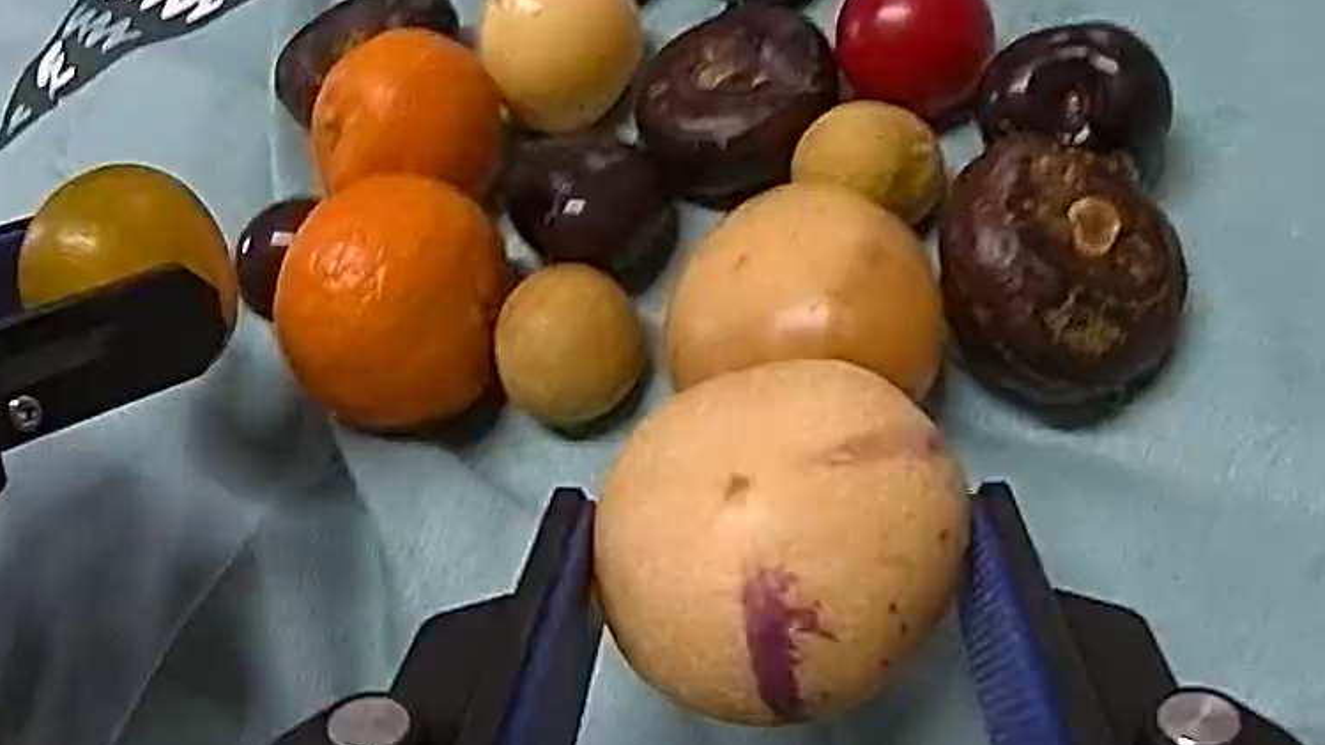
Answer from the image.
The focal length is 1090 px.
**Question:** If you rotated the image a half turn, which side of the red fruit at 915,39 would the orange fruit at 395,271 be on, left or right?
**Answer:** right

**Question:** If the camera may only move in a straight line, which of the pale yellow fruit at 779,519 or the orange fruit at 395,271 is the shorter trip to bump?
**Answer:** the pale yellow fruit

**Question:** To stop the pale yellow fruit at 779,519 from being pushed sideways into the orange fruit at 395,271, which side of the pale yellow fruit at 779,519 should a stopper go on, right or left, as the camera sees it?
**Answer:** left

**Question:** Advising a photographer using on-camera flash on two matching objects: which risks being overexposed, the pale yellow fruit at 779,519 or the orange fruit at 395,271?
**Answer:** the pale yellow fruit

